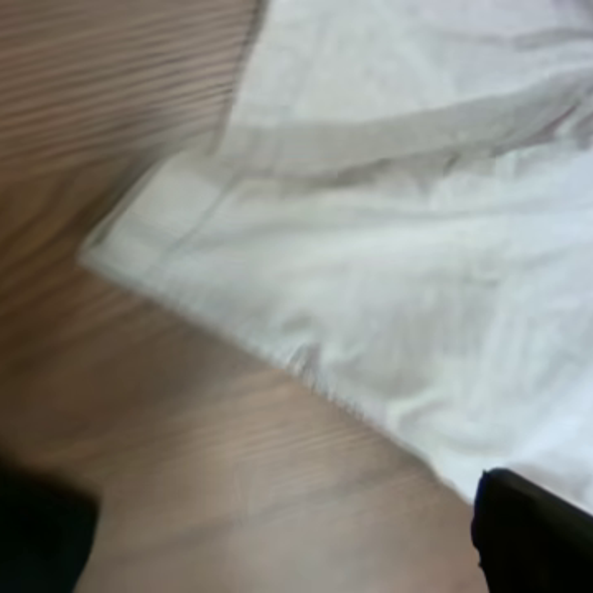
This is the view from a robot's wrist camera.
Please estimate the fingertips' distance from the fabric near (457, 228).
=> 8.8 inches
